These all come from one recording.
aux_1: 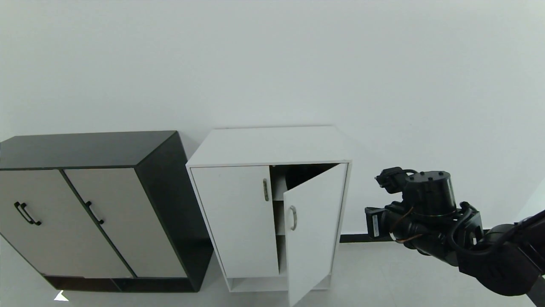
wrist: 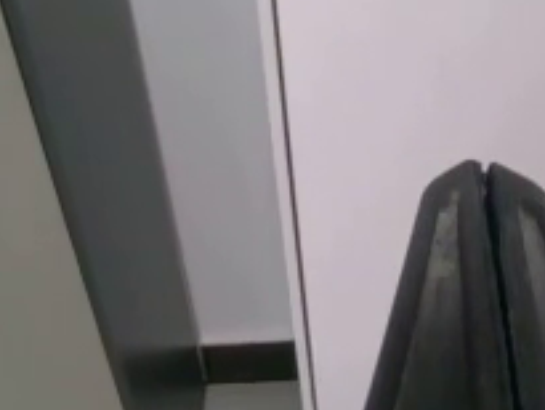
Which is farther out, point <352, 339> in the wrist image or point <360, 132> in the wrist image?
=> Point <352, 339> in the wrist image.
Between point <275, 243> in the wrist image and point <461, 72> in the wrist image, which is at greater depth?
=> Point <275, 243> in the wrist image.
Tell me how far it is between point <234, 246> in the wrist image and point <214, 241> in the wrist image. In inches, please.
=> 1.0 inches.
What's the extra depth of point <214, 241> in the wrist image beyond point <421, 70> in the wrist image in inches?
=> 18.0 inches.
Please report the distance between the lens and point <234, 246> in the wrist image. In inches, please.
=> 41.7 inches.
